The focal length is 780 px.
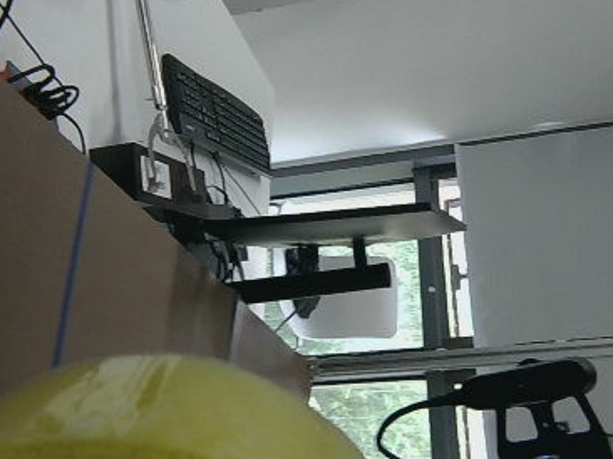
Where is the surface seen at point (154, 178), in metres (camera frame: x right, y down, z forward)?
(-0.209, -0.071, 1.079)

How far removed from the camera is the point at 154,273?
98.5 centimetres

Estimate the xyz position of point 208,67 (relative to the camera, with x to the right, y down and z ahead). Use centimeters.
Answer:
(-18.9, -31.2, 150.4)

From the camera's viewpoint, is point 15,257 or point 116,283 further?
point 116,283

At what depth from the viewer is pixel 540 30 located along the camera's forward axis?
2480mm

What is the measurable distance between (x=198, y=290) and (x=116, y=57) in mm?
365

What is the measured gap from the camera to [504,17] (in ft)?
7.948

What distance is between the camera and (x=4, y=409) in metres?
0.143

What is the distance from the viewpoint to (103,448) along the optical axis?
119 millimetres

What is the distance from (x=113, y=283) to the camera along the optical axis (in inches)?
35.00

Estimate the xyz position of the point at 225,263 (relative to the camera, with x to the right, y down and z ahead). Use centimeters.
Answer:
(-13.8, 5.8, 132.7)

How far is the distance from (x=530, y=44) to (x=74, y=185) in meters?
2.048

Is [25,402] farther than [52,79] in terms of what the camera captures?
No

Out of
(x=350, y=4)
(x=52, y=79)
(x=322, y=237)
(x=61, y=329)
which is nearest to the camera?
(x=61, y=329)

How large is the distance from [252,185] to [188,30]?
35.6cm

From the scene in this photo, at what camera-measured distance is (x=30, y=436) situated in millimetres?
119

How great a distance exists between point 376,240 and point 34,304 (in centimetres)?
63.8

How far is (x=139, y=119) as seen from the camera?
3.921 feet

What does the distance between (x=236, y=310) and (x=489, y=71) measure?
1.766 metres

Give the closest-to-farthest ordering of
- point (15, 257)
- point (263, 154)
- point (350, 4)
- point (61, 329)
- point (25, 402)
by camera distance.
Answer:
point (25, 402)
point (15, 257)
point (61, 329)
point (263, 154)
point (350, 4)

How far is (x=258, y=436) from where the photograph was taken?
0.423 feet

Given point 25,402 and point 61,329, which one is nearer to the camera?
point 25,402

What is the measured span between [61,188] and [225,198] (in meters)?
0.643
